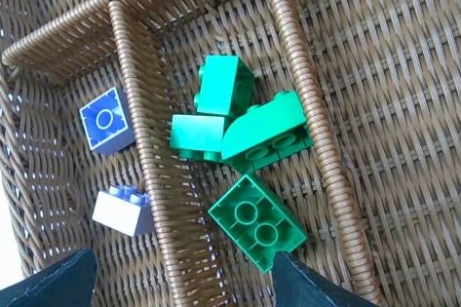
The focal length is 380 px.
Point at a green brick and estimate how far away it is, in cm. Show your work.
Pixel: (249, 212)
Edge pixels: (236, 243), (281, 202)
Apparent size = √((281 − 236)² + (243 − 202)²) = 61 px
Physical size ≈ 3.5 cm
Distance = focal length × physical size ÷ apparent size = 380 × 3.5 ÷ 61 = 21.8 cm
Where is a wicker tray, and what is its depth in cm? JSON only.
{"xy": [416, 172], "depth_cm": 19.8}
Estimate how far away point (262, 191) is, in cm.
20.1
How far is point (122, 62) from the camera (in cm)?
20.5
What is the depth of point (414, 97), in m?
0.198
